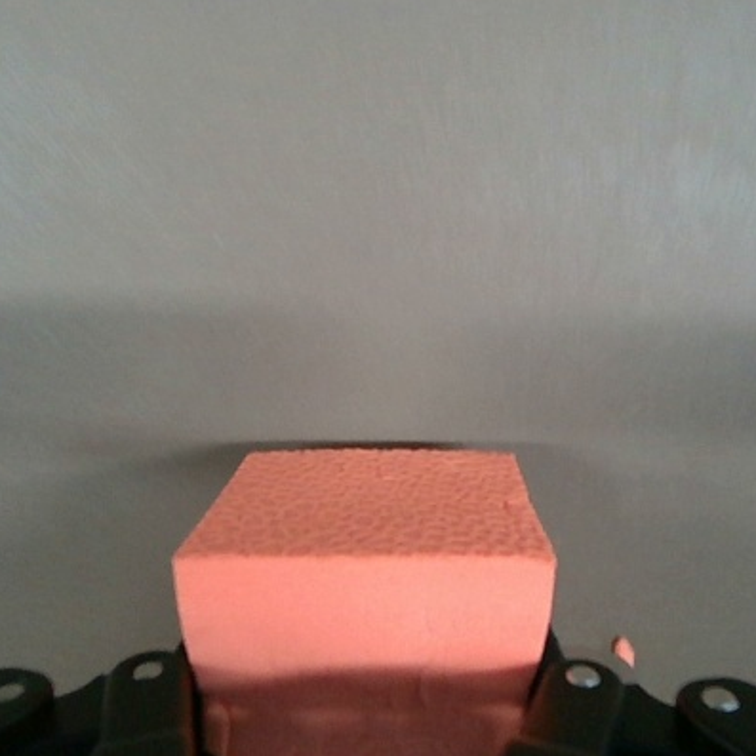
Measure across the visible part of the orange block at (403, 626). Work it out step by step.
Actual size ≈ 6.0 cm
Edges: (183, 626), (547, 626)
Apparent size = 547 - 183 = 364 px
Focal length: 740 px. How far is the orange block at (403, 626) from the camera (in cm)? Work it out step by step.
Depth = focal length * actual size / apparent size = 740 * 6.0 / 364 = 12.2 cm
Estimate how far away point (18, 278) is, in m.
0.174
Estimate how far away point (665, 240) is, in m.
0.186
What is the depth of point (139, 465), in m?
0.183
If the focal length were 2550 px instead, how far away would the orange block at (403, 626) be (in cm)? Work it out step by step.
Depth = focal length * actual size / apparent size = 2550 * 6.0 / 364 = 42.0 cm
